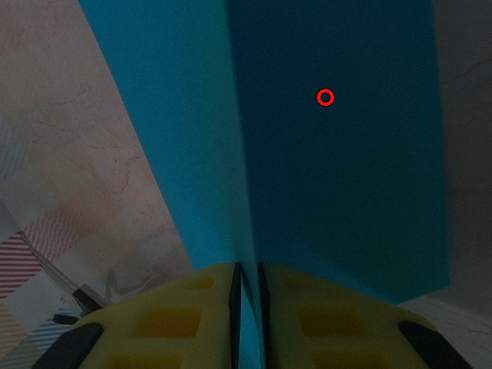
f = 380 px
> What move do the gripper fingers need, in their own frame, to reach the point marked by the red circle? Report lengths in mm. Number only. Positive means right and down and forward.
12, -50, -7
